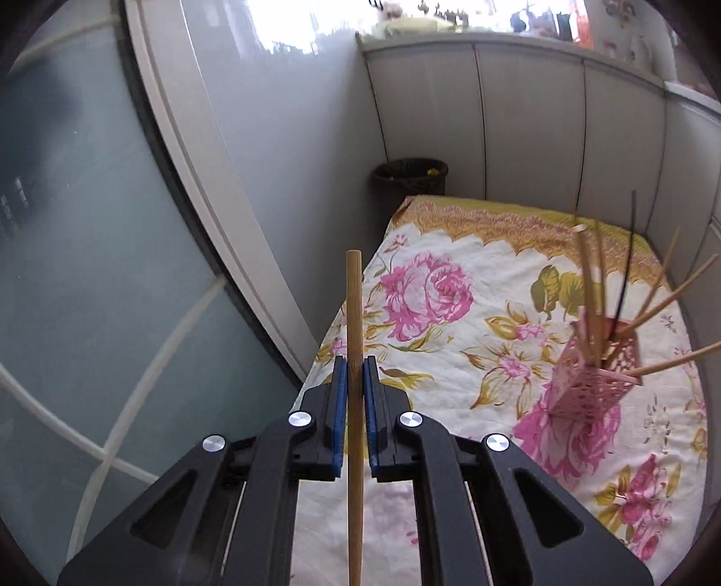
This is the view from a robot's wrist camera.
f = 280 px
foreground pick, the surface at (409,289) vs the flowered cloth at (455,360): flowered cloth at (455,360)
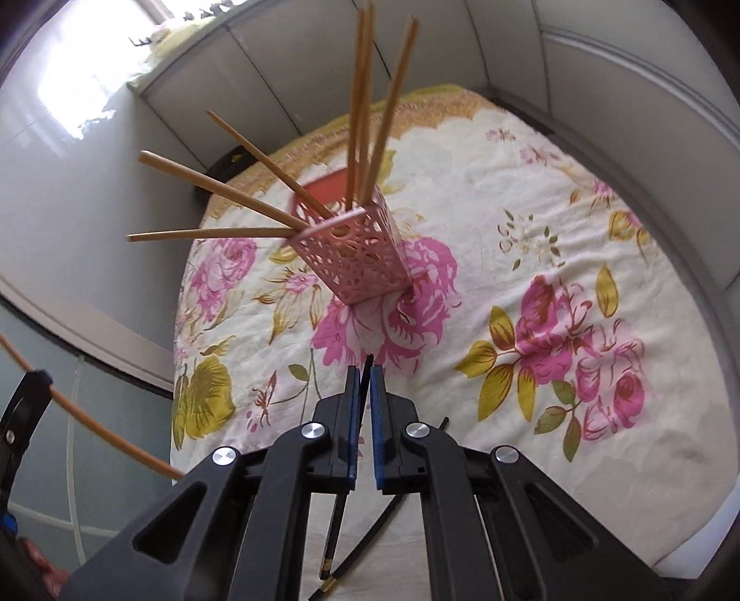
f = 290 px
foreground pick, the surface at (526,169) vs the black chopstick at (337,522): black chopstick at (337,522)
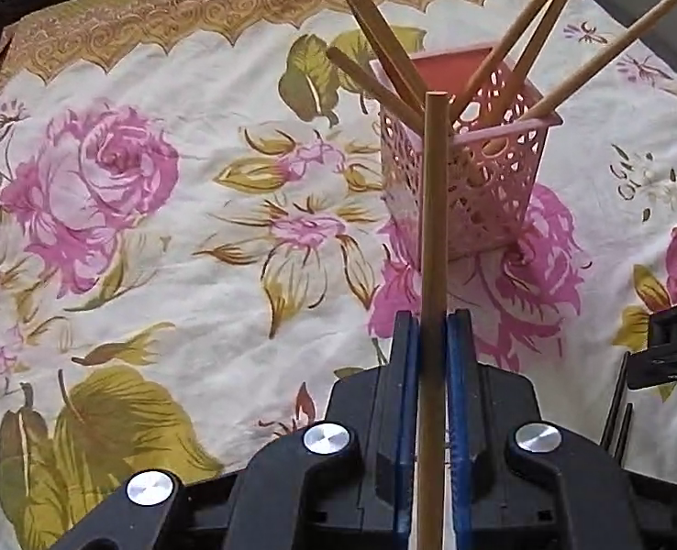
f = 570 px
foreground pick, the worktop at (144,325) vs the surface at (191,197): worktop at (144,325)
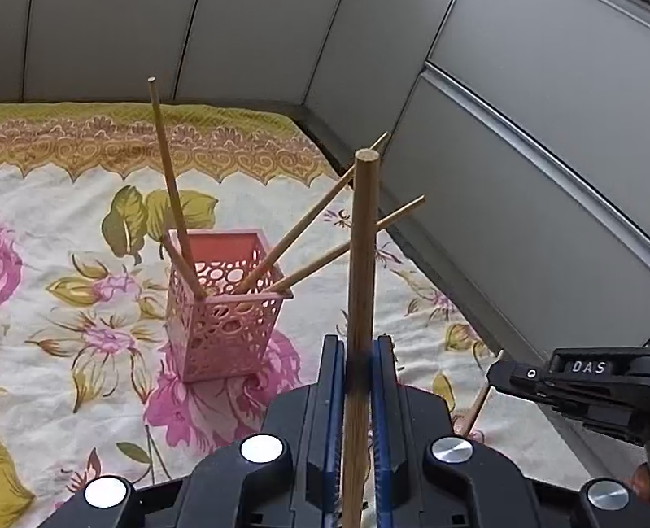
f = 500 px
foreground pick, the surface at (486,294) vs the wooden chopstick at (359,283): wooden chopstick at (359,283)
